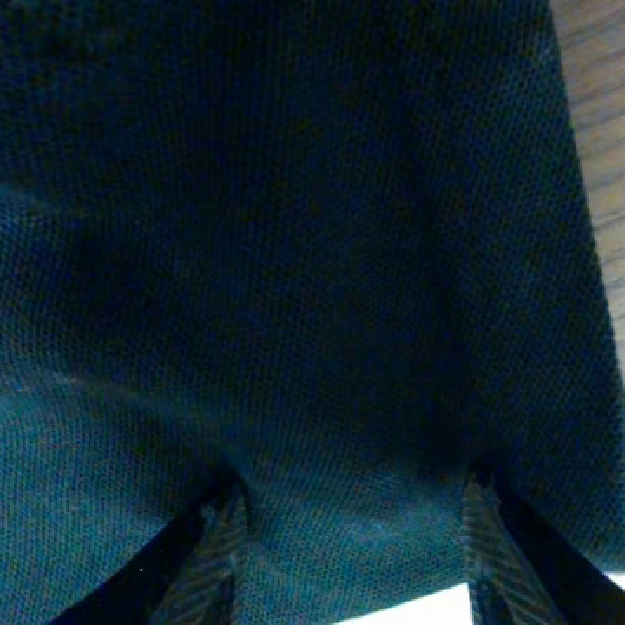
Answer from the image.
What lateral offset separates the fabric located at (198, 259) from the gripper's fingertips in cm? Reply in plain English.

It's 2.1 centimetres left.

In the gripper's camera frame: up or down to point at the fabric located at (198, 259)? Reply in plain English.

Camera frame says up.

